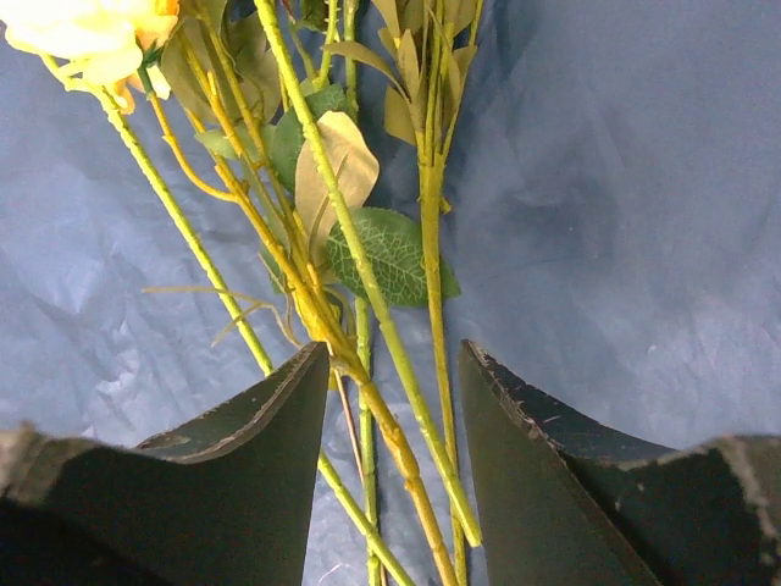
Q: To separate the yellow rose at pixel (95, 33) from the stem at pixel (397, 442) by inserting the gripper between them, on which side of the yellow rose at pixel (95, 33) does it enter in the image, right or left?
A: right
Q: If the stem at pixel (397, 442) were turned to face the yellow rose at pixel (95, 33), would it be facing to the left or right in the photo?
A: left
